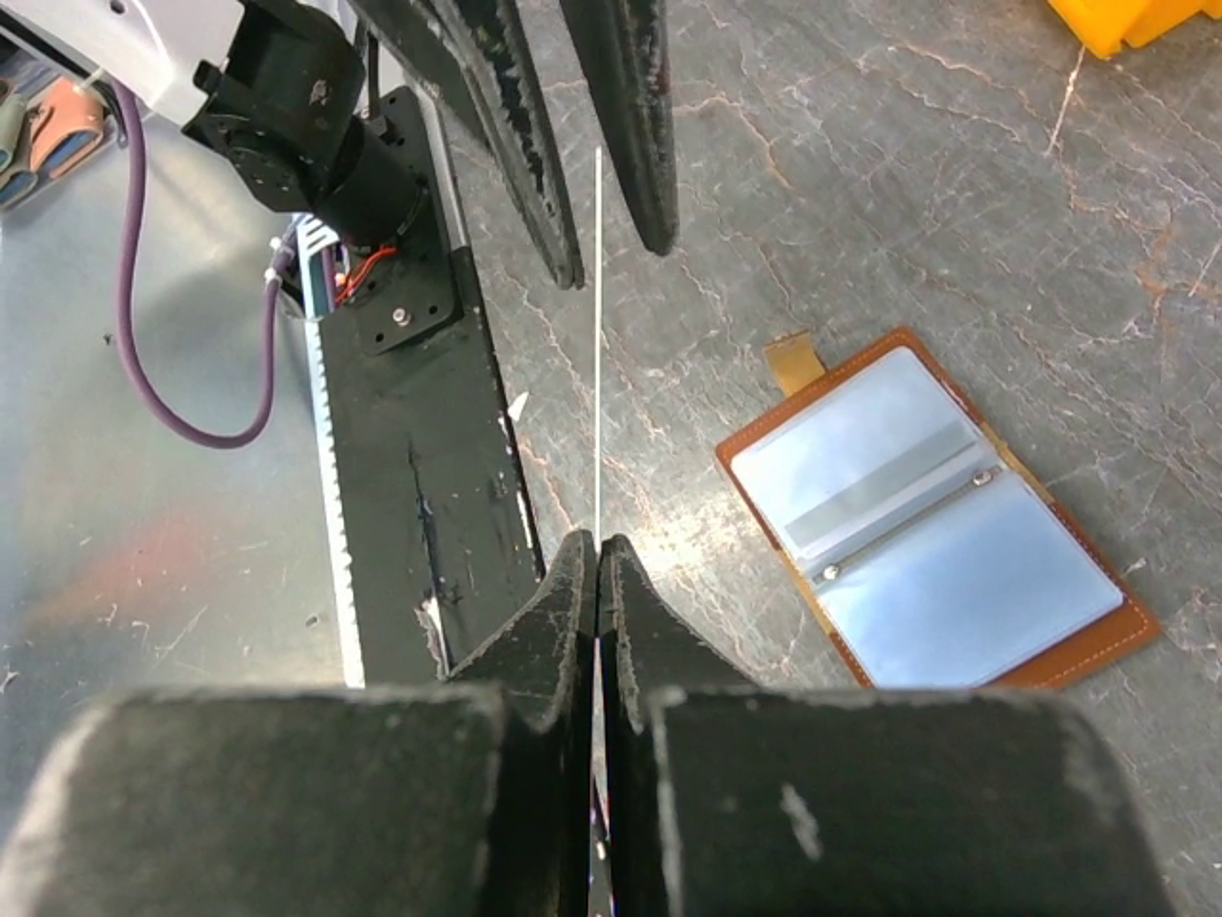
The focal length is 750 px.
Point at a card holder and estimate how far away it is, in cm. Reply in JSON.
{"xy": [936, 562], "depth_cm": 30.1}
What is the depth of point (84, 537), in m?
0.530
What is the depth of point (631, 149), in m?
0.127
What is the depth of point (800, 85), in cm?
40.0
